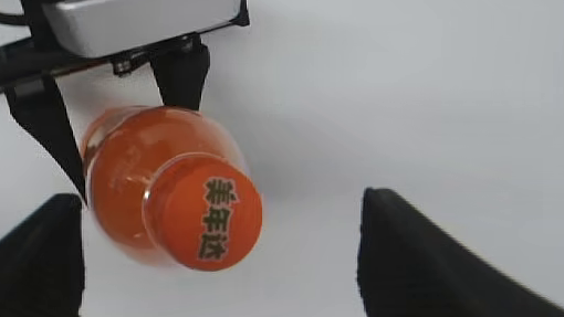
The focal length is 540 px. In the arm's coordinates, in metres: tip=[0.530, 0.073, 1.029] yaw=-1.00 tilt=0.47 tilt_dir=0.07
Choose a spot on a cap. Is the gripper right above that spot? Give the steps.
Cap: pixel (207, 212)
Where the gripper would land: (205, 215)
Offset right in the image ≈ 0.001 m
Offset up in the image ≈ 0.001 m
Image right, in the arm's axes = (cos(yaw), sin(yaw)) = (cos(-1.00), sin(-1.00)) = (0.540, -0.841)
Image up, in the arm's axes = (-sin(yaw), cos(yaw)) = (0.841, 0.540)
Move = offset right × image right + offset up × image up = 0.001 × (0.540, -0.841) + 0.001 × (0.841, 0.540) = (0.001, 0.000) m
Goal = tip + move = (0.530, 0.073) + (0.001, 0.000) = (0.531, 0.073) m
Length of the move = √(0.001² + 0.000²) = 0.001 m
Lined up (within 0.02 m)? 0.001 < 0.02, so yes
